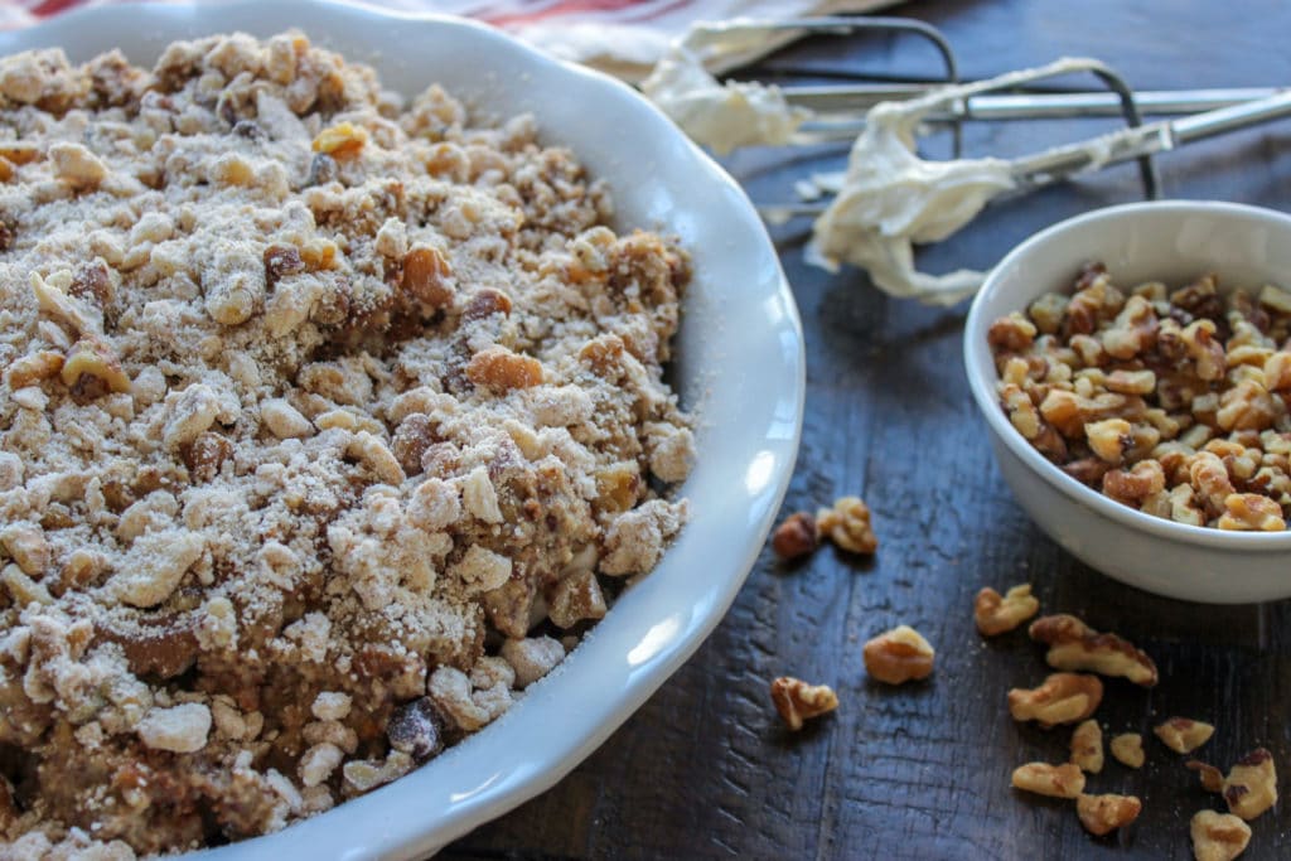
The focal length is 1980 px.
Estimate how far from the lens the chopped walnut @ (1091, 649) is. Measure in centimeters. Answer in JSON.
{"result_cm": 37.0}
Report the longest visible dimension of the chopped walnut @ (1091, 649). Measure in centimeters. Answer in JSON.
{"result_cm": 2.5}
